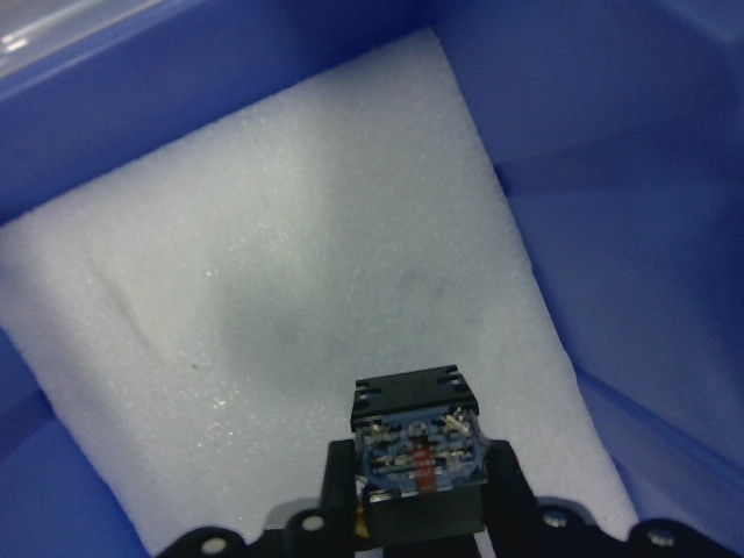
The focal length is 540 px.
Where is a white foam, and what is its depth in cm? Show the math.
Position in the image: (200, 301)
Opposite edges: (95, 465), (532, 278)
Apparent size = √((532 − 95)² + (465 − 278)²) = 475 px
True size ≈ 16.7 cm
Depth = focal length × true size / apparent size = 540 × 16.7 / 475 = 19.0 cm
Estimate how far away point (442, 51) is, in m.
0.183
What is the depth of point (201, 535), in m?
0.105
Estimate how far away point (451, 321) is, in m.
0.196
